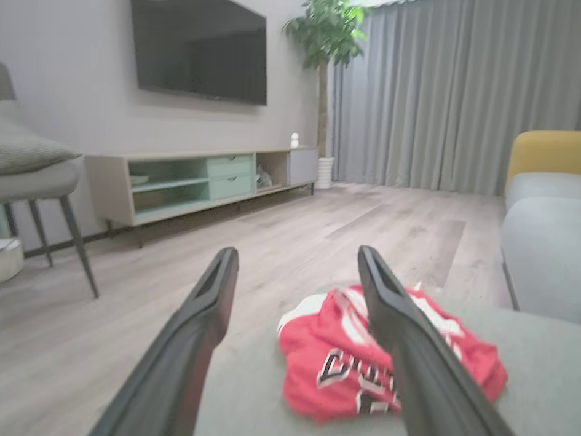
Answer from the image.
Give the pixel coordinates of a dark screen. (198, 50)
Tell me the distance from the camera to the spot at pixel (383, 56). 363 cm
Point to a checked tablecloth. There isn't a checked tablecloth in this view.
